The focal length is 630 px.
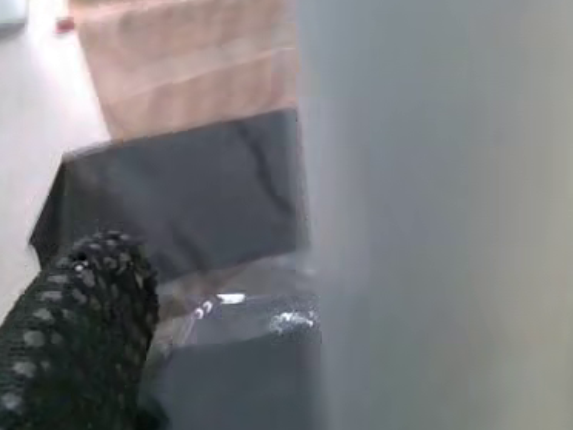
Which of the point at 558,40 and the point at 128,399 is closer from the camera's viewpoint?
the point at 558,40

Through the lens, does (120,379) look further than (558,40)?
Yes

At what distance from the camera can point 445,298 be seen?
6.7 centimetres

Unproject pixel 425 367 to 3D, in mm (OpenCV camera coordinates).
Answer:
(16, 17, 72)

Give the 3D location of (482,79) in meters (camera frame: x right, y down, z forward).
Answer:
(0.019, -0.013, 0.061)

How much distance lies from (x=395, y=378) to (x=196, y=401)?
0.810 feet

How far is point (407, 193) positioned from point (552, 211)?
1.4 cm

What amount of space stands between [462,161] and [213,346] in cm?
29.0

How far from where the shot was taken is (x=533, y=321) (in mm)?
65

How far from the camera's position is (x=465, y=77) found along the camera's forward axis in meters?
0.061

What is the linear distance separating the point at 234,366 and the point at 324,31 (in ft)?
0.916

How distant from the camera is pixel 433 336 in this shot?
0.070 metres

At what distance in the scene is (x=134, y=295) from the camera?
91mm

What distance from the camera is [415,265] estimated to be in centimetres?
6.7

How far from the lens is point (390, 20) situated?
6.2 centimetres

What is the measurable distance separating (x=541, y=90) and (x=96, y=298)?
0.058 m

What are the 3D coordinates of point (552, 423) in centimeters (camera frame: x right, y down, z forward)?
(3.1, 2.4, 7.3)

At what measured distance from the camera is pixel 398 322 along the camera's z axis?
0.071 meters

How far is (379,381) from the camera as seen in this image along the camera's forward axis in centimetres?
7.7

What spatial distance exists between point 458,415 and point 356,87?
40mm
